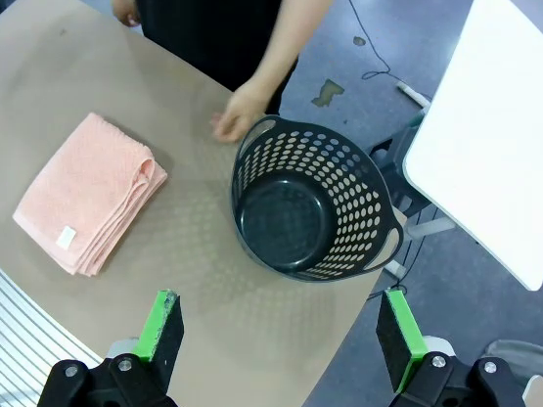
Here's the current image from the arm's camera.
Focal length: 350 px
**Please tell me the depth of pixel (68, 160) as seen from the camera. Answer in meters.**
0.587

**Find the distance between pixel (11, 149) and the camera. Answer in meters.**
0.616

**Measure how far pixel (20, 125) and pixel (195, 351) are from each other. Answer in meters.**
0.612

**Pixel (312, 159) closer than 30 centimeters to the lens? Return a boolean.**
False

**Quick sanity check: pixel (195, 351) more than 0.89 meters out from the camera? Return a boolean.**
False

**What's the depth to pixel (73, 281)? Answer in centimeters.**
59.2

